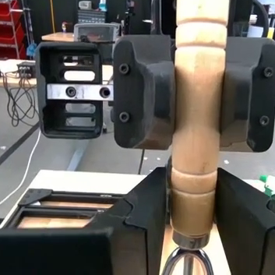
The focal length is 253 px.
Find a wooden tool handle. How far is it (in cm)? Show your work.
Location: (195, 118)
Opposite edges: (176, 120), (219, 122)
Span in pixels = sqrt((219 - 176)^2 + (122 - 120)^2) = 43 px
True span: about 1.5 cm
Distance = focal length * true span / span in pixels = 253 * 1.5 / 43 = 8.8 cm
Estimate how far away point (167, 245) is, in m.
0.54
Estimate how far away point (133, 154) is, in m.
2.50
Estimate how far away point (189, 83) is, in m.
0.08
